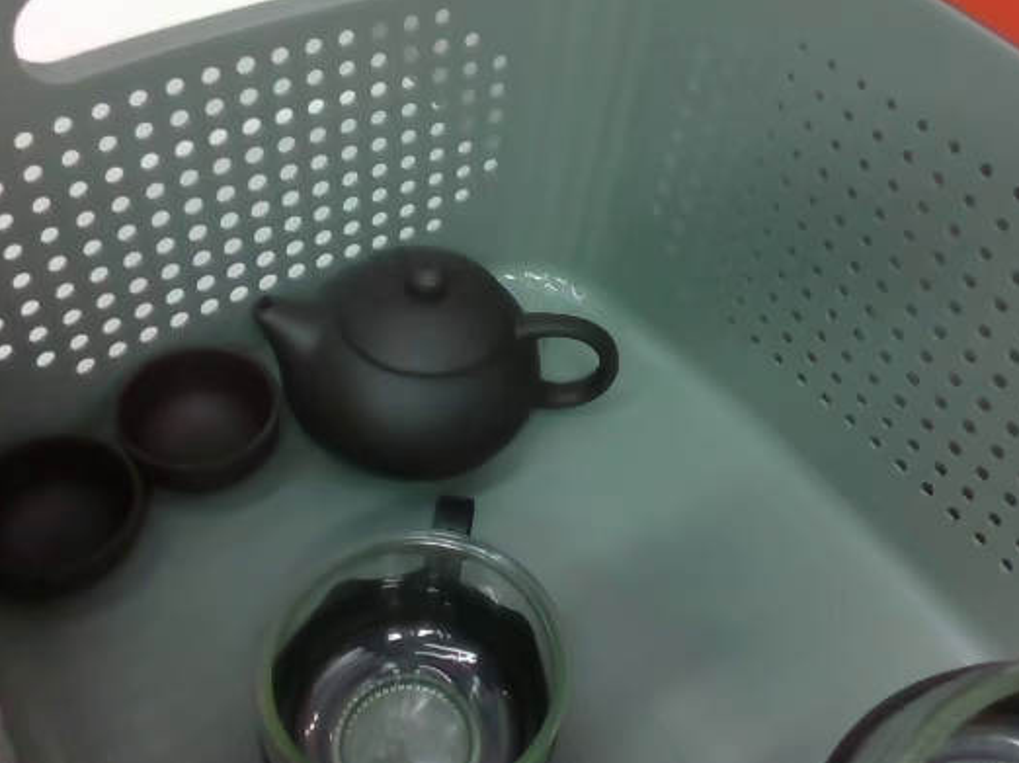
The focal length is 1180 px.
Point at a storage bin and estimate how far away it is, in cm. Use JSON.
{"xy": [852, 231], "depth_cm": 31.8}
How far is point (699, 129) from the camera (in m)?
0.35
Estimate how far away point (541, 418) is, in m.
0.38
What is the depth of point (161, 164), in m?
0.31
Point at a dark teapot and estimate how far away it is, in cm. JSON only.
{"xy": [408, 365], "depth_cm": 32.5}
